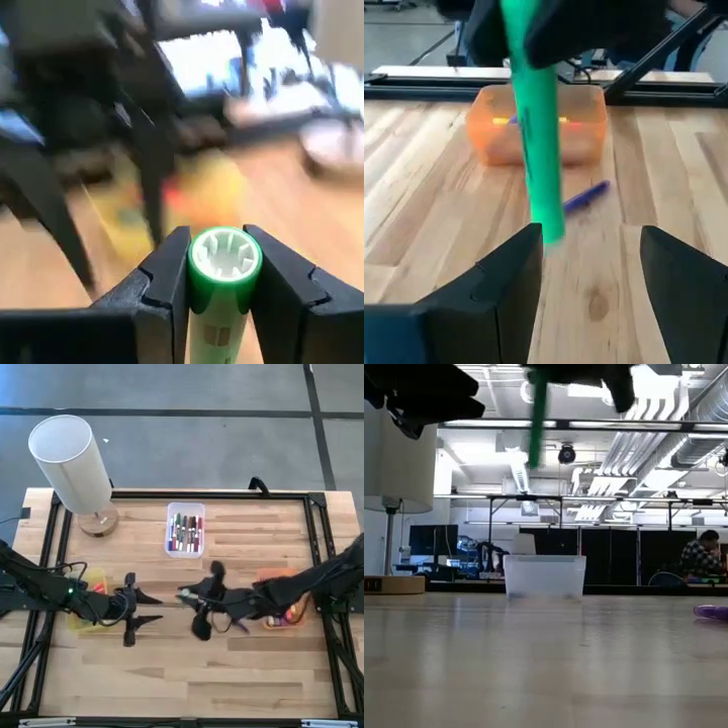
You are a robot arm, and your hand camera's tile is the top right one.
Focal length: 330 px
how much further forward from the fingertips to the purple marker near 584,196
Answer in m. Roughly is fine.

0.27 m

